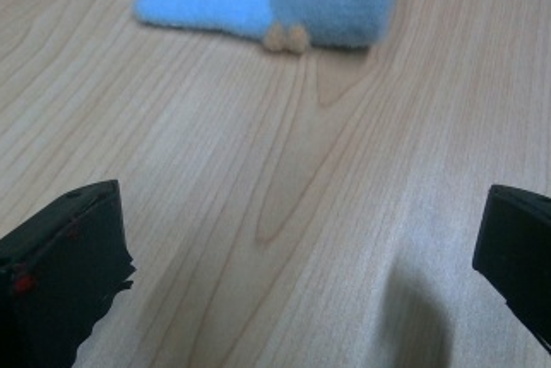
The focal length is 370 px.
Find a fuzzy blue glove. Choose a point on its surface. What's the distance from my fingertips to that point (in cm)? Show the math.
Where the fingertips would meet: pixel (296, 209), depth: about 11.4 cm
Fuzzy blue glove: pixel (293, 14), depth: about 14.5 cm
Ahead = object depth - fingertip depth = 14.5 - 11.4 = 3.1 cm
Right of the fingertips: about 0.1 cm
Down from the fingertips: about -7.4 cm
Total distance = sqrt(ahead^2 + right^2 + down^2) = sqrt(3.1^2 + 0.1^2 + (-7.4)^2) = 8.0 cm
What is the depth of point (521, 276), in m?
0.076
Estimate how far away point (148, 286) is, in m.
0.107
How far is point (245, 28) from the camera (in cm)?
15.1
